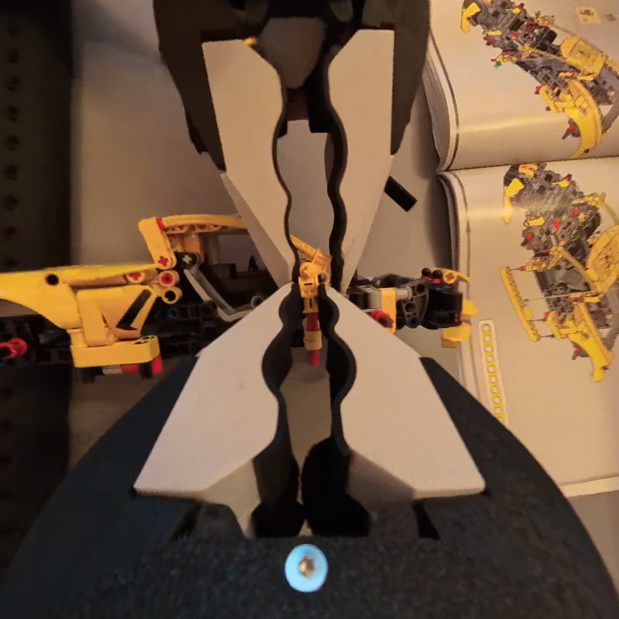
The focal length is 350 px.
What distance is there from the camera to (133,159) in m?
0.275

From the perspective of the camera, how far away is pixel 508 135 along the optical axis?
10.47 inches

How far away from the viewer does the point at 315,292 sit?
14.6cm

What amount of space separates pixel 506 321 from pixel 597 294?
7.7cm

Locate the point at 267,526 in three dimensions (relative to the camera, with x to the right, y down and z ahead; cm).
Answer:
(-3.0, 15.5, 24.1)

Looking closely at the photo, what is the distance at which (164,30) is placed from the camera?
120mm

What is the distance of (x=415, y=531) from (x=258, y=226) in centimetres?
12.0

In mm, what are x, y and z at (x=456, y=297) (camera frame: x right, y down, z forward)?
(72, -5, 172)

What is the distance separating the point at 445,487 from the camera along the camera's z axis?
0.062 m

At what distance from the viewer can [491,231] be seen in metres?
0.261

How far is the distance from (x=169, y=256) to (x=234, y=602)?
0.142 m

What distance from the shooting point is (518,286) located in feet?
0.890

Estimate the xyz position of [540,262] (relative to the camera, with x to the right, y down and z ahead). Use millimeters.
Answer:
(177, -35, 269)

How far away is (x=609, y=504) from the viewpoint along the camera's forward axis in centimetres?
26.3

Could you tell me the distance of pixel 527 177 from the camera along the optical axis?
268mm

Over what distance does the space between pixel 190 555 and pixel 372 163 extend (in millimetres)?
140

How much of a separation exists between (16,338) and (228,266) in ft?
0.320
